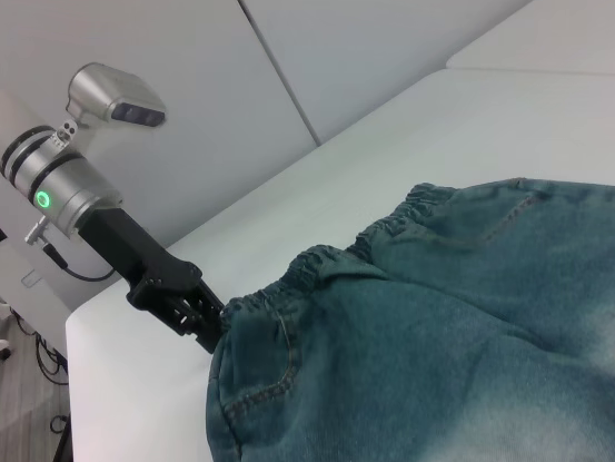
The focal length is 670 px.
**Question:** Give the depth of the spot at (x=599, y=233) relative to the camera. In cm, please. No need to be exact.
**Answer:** 45 centimeters

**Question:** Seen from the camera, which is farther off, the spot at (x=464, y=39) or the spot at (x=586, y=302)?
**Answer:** the spot at (x=464, y=39)

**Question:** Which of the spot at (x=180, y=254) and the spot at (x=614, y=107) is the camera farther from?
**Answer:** the spot at (x=180, y=254)

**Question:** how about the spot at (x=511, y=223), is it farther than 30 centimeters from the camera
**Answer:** yes

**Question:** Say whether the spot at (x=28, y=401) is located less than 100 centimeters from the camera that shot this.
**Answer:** no

